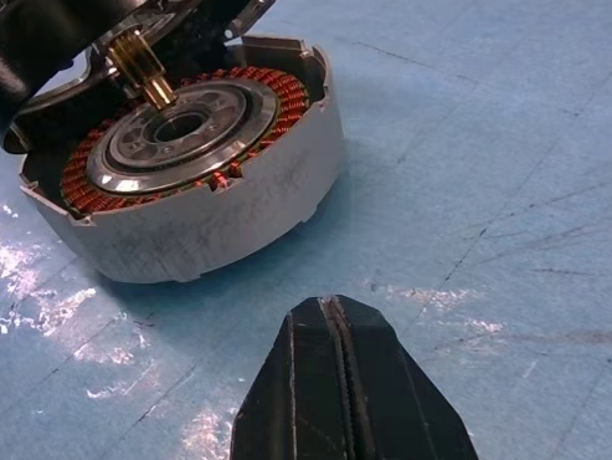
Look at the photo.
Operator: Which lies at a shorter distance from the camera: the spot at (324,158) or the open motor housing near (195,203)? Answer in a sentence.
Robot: When the spot at (324,158) and the open motor housing near (195,203) are compared by distance to the camera, the closer is the open motor housing near (195,203).
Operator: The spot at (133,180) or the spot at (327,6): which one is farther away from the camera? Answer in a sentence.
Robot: Measured from the camera, the farther of the spot at (133,180) and the spot at (327,6) is the spot at (327,6).
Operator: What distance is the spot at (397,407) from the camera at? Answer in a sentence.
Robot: Measured from the camera, the spot at (397,407) is 6.6 cm away.
